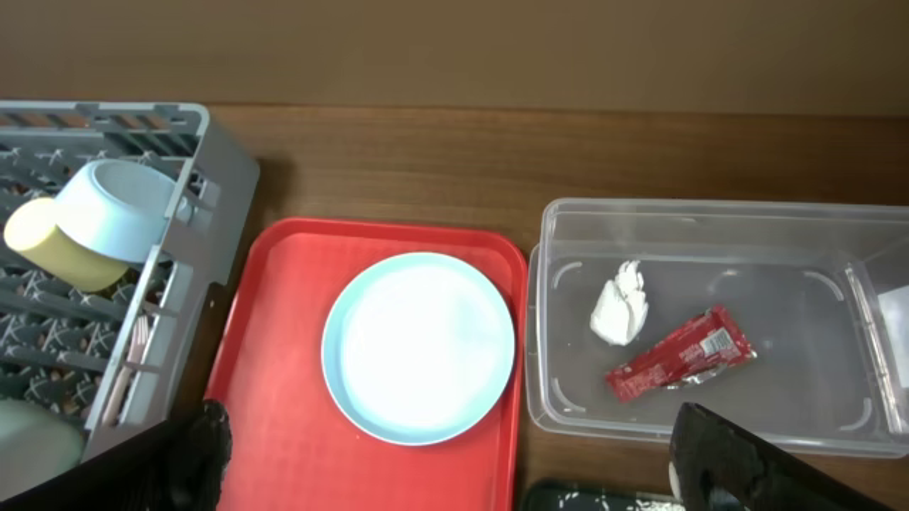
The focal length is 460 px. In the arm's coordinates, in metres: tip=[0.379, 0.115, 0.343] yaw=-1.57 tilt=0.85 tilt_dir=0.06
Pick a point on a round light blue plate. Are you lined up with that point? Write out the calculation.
Round light blue plate: at (418, 338)
Where the gripper would land if it went straight down: (476, 450)
Error right in the picture ≈ -0.057 m
Error up in the picture ≈ 0.103 m
Picture right, in the arm's axes = (cos(yaw), sin(yaw)) = (cos(-1.57), sin(-1.57)) = (0.001, -1.000)
Picture up, in the arm's axes = (-sin(yaw), cos(yaw)) = (1.000, 0.001)
Move = error right · picture right + error up · picture up = -0.057 · (0.001, -1.000) + 0.103 · (1.000, 0.001) = (0.103, 0.057) m
Target = tip + move = (0.379, 0.115) + (0.103, 0.057) = (0.482, 0.172) m
Length of the move = √(0.103² + 0.057²) = 0.118 m
Lined up (within 0.02 m)? 0.118 ≥ 0.02, so no
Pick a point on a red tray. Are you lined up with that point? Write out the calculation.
Red tray: at (310, 463)
Where the gripper would land if it went straight down: (476, 450)
Error right in the picture ≈ -0.154 m
Error up in the picture ≈ -0.012 m
Picture right, in the arm's axes = (cos(yaw), sin(yaw)) = (cos(-1.57), sin(-1.57)) = (0.001, -1.000)
Picture up, in the arm's axes = (-sin(yaw), cos(yaw)) = (1.000, 0.001)
Move = error right · picture right + error up · picture up = -0.154 · (0.001, -1.000) + (-0.012) · (1.000, 0.001) = (-0.012, 0.154) m
Target = tip + move = (0.379, 0.115) + (-0.012, 0.154) = (0.367, 0.269) m
Length of the move = √((-0.012)² + 0.154²) = 0.154 m
Lined up (within 0.02 m)? 0.154 ≥ 0.02, so no
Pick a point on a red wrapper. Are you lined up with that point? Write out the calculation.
Red wrapper: at (708, 345)
Where the gripper would land if it went straight down: (476, 450)
Error right in the picture ≈ 0.210 m
Error up in the picture ≈ 0.088 m
Picture right, in the arm's axes = (cos(yaw), sin(yaw)) = (cos(-1.57), sin(-1.57)) = (0.001, -1.000)
Picture up, in the arm's axes = (-sin(yaw), cos(yaw)) = (1.000, 0.001)
Move = error right · picture right + error up · picture up = 0.210 · (0.001, -1.000) + 0.088 · (1.000, 0.001) = (0.088, -0.210) m
Target = tip + move = (0.379, 0.115) + (0.088, -0.210) = (0.467, -0.095) m
Length of the move = √(0.088² + (-0.210)²) = 0.228 m
Lined up (within 0.02 m)? 0.228 ≥ 0.02, so no
